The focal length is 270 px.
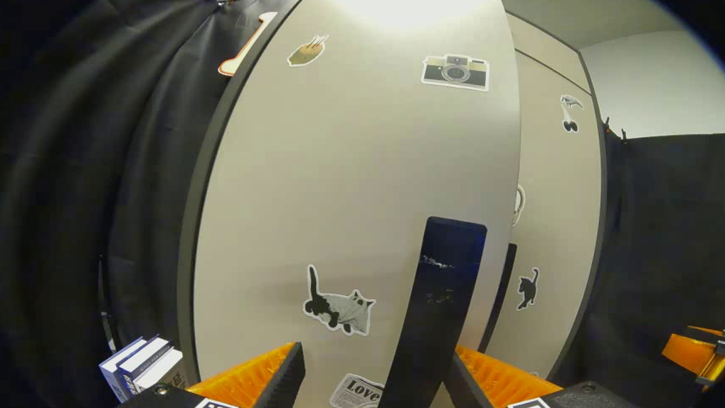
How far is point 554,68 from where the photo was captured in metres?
0.301

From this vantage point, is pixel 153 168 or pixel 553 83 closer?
pixel 553 83

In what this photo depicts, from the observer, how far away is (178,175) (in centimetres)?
54.1

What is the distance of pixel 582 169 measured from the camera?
28.1cm

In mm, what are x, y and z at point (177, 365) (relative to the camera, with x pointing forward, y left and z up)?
(327, 357, -330)

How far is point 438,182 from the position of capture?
0.160 metres

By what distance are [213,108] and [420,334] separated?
27.17 inches

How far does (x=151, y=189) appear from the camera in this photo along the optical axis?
20.01 inches

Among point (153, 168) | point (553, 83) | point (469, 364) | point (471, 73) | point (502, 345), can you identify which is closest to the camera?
point (469, 364)

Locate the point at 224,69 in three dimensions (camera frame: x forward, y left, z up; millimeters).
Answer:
(543, 352, 401)

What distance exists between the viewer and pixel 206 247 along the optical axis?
20.7 centimetres

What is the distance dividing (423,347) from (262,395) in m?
0.086

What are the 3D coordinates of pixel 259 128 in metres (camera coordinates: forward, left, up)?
(0.211, 0.088, 0.075)

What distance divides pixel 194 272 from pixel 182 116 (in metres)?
0.559

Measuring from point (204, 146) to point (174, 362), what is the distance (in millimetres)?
448

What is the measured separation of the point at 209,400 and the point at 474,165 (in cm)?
18.9

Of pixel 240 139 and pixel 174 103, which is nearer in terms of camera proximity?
pixel 240 139

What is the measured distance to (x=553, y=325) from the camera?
0.261 metres

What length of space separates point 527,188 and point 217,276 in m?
0.331

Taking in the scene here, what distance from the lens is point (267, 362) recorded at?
0.354 ft

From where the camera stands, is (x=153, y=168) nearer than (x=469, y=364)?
No

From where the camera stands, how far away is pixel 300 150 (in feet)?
0.637

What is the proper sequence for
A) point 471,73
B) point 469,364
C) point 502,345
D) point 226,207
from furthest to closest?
1. point 502,345
2. point 226,207
3. point 471,73
4. point 469,364
